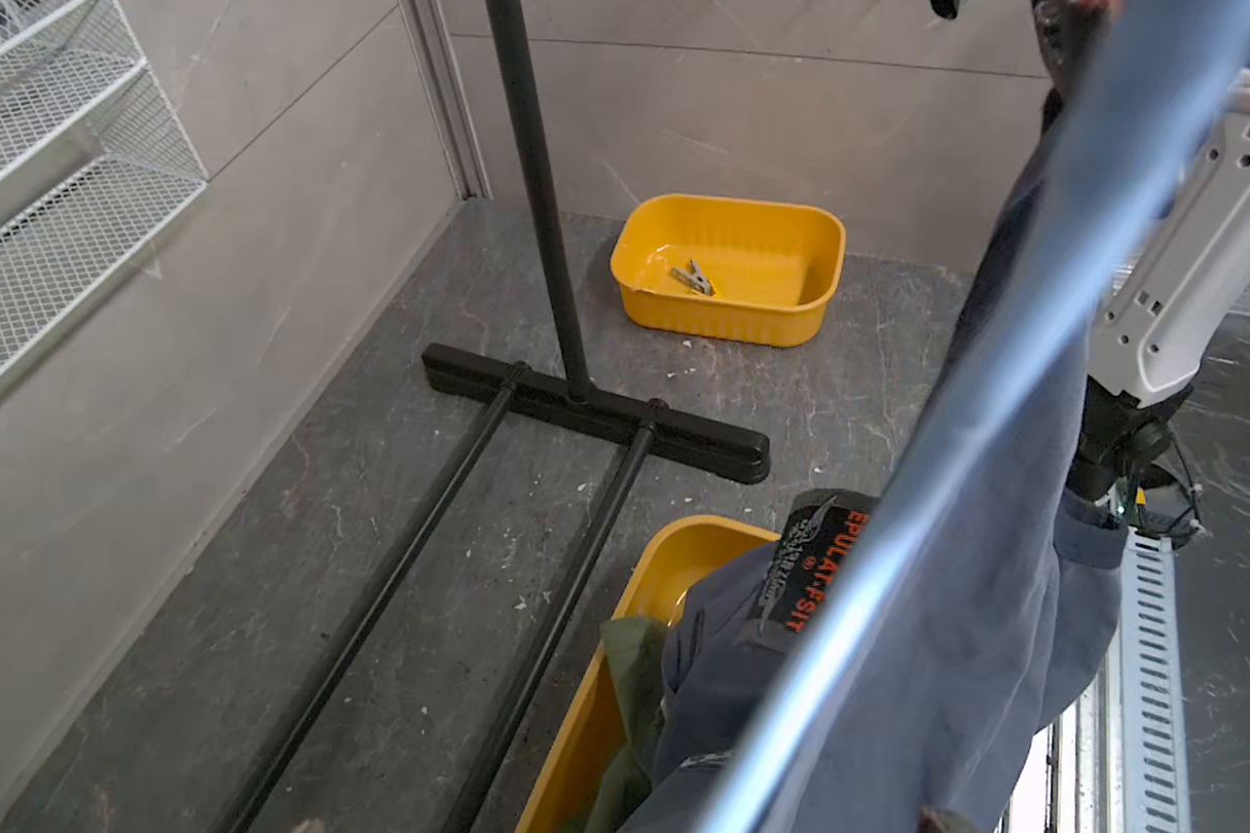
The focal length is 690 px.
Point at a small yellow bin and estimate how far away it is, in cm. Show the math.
Position in the image: (766, 252)
Endpoints: (613, 253), (838, 282)
Size in pixels = sqrt((838 - 613)^2 + (282 - 253)^2) = 227 px
True size: about 25.7 cm
Depth = focal length * true size / size in pixels = 690 * 25.7 / 227 = 78.1 cm
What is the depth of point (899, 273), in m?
0.81
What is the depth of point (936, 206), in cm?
81.4
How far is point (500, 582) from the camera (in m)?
0.63
